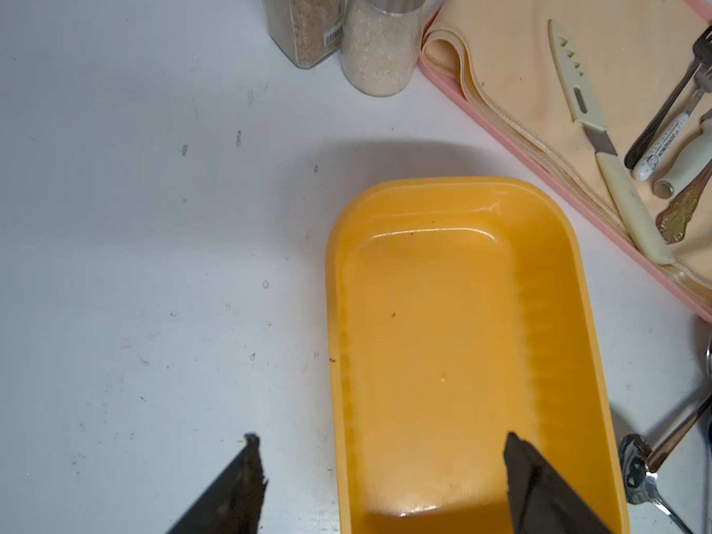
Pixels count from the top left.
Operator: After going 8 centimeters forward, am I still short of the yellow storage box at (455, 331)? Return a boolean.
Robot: True
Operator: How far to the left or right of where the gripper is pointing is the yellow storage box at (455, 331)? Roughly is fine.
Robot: Right by 6 centimeters
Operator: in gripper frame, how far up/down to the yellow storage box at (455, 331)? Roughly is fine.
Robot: Down by 8 centimeters
